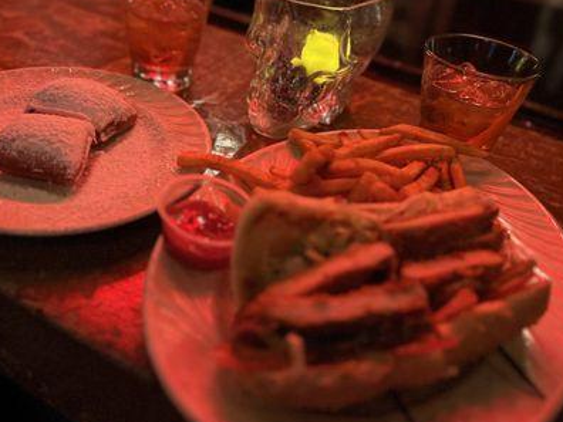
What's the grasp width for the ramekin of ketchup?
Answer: I'd estimate 54 mm.
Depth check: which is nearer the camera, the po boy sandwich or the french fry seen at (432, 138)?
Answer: The po boy sandwich is closest.
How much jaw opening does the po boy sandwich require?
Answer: Just about 96 mm.
